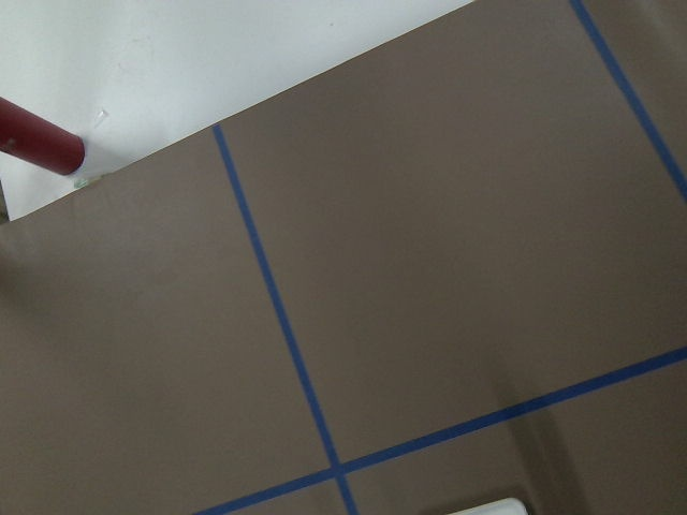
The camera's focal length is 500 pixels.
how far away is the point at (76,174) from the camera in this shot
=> 26.6 inches
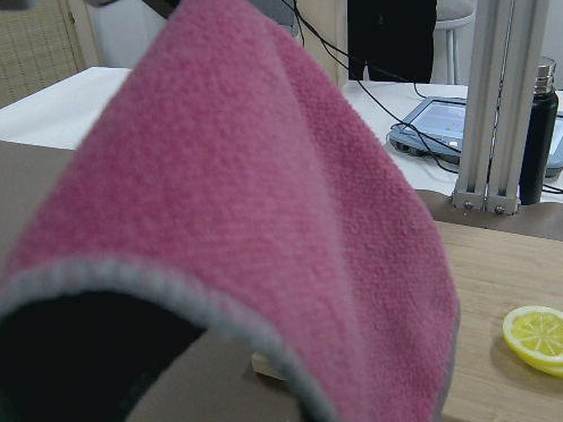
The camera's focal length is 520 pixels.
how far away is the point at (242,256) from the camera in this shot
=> 4.2 inches
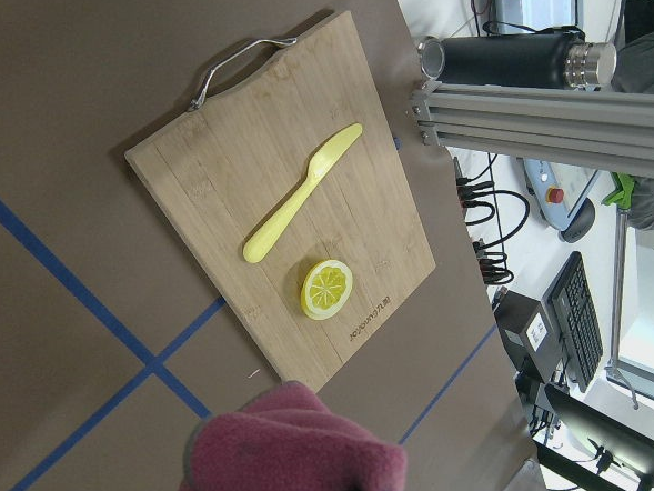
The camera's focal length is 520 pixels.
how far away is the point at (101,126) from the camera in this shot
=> 14.7 inches
